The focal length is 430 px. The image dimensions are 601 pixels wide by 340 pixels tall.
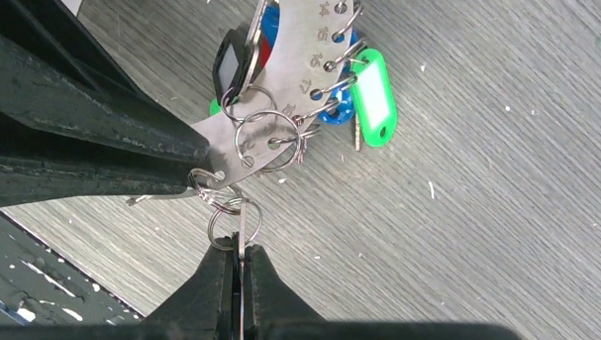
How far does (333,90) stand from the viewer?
0.530 feet

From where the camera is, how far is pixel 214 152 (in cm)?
15.1

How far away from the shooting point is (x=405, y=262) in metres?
0.24

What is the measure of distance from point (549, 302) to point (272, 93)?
20.0cm

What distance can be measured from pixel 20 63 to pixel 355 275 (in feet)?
0.66

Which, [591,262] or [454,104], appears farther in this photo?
[591,262]

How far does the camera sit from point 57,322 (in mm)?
258

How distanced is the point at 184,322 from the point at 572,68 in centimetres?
20.9

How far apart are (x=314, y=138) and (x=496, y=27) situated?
9.3cm

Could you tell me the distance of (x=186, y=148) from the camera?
0.13 meters

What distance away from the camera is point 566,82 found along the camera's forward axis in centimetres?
21.2

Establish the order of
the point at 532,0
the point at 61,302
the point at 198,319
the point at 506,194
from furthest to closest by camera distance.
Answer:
the point at 61,302 > the point at 506,194 > the point at 532,0 > the point at 198,319

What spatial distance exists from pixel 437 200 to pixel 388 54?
7.9cm

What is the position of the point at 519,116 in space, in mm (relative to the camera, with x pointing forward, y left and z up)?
(217, -102, 25)

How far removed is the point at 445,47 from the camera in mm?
207

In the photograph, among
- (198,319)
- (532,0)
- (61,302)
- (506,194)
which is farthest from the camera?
(61,302)

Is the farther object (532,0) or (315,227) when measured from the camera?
(315,227)

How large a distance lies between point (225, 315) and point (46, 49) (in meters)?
0.08

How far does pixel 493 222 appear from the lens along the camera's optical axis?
23.4 cm

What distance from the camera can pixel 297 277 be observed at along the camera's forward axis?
0.806 feet

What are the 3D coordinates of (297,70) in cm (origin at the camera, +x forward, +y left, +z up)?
(15.9, 0.2, 3.6)

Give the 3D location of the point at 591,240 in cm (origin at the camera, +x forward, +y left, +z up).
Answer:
(23.6, -14.9, -3.7)
